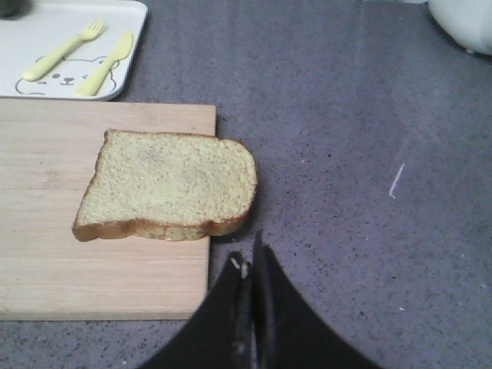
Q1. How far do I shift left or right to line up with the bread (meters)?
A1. left by 0.067 m

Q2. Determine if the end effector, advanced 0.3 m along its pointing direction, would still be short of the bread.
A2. no

